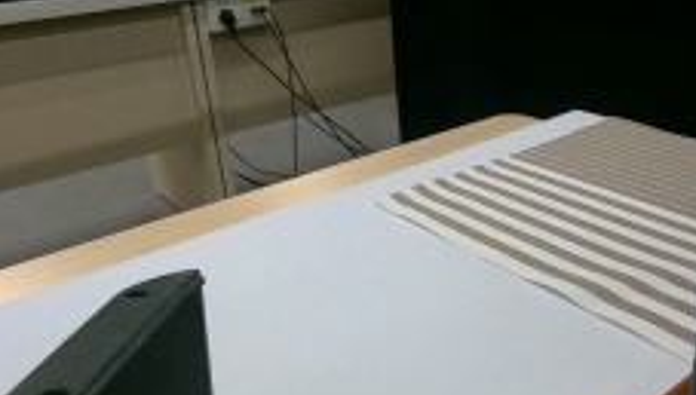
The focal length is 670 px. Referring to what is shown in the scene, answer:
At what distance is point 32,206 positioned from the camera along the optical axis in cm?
254.3

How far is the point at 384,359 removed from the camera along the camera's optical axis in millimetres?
342

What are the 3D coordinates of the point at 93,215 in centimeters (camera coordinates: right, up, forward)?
(-89.8, -7.0, 242.9)

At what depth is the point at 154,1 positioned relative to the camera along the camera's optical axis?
1.448m

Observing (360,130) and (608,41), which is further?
(360,130)

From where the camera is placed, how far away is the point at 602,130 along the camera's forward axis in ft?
2.119

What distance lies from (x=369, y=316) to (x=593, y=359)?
0.416ft

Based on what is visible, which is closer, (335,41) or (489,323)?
(489,323)

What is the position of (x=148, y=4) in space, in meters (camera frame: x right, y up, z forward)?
(-0.408, 0.396, 1.445)

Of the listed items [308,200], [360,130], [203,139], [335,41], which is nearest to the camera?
[308,200]

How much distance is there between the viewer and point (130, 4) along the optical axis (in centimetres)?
142.0

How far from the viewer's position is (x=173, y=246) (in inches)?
19.20

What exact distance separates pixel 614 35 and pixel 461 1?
1.057 feet

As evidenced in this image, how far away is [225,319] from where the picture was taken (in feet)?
1.280

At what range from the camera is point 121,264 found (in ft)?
1.548

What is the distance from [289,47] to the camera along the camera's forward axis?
1.712 metres

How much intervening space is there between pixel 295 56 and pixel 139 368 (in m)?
1.696

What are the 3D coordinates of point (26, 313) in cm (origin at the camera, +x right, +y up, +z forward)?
(-19.7, -7.2, 41.6)

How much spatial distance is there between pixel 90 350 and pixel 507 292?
0.343 metres

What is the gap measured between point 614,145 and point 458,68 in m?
0.758

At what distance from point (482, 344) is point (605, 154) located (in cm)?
30.7

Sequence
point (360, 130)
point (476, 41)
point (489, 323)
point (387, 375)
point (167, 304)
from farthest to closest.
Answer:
point (360, 130)
point (476, 41)
point (489, 323)
point (387, 375)
point (167, 304)

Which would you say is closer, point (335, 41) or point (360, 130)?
point (335, 41)
